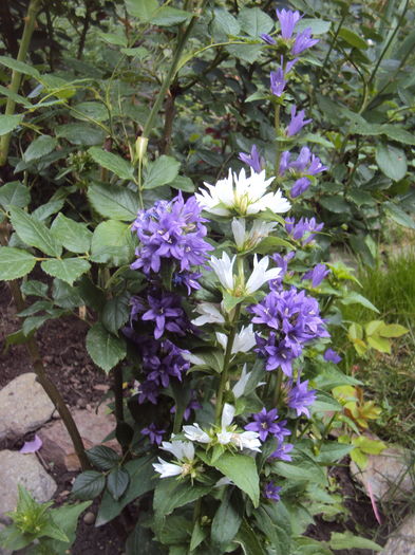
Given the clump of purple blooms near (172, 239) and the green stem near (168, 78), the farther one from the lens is the green stem.
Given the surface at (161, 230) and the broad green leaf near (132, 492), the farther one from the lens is the broad green leaf near (132, 492).
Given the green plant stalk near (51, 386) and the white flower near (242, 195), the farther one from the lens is the green plant stalk.
